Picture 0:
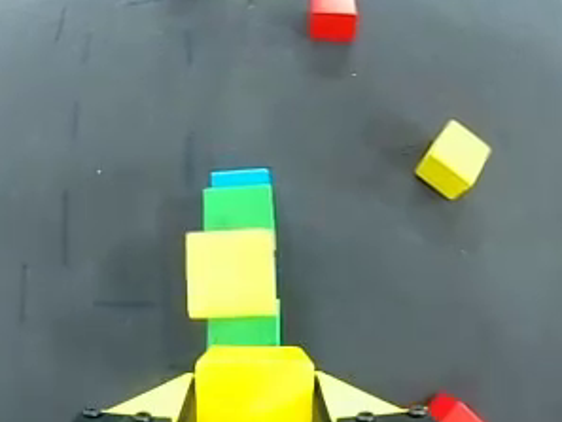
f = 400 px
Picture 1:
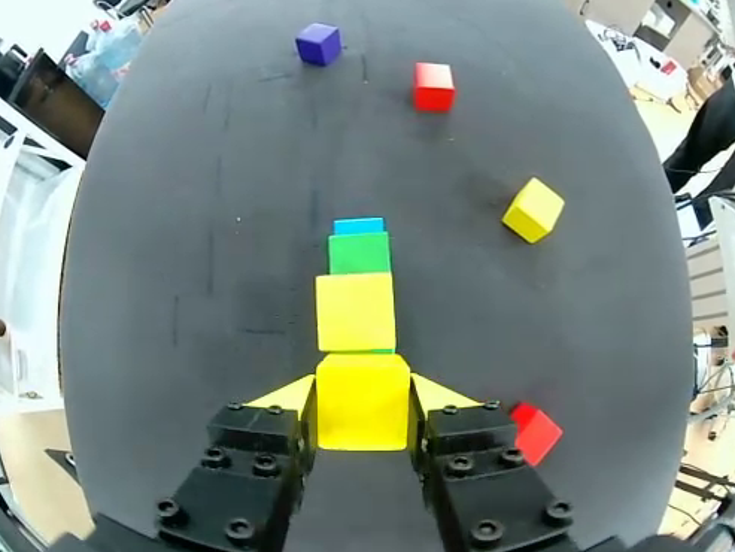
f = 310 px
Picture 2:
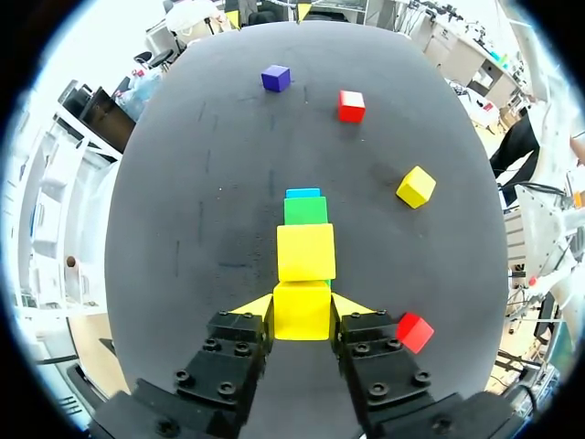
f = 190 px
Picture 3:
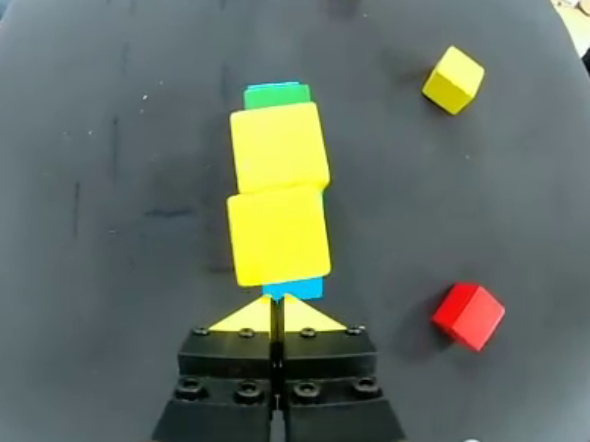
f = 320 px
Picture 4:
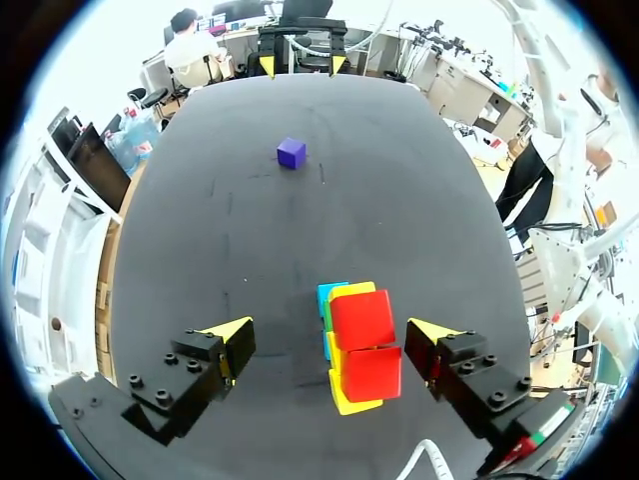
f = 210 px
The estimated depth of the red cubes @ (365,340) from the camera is 10.2 cm.
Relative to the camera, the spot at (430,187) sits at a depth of 31.0 cm.
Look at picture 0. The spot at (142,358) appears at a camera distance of 21.0 cm.
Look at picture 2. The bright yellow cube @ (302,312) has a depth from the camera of 10.0 cm.
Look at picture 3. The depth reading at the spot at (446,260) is 19.4 cm.
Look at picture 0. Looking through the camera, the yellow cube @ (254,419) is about 9.8 cm away.
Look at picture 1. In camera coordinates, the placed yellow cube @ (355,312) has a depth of 12.4 cm.
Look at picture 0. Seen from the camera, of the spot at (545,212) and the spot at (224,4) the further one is the spot at (224,4).
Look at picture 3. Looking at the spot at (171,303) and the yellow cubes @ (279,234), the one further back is the spot at (171,303).
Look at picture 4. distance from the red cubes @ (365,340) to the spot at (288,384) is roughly 14.1 cm
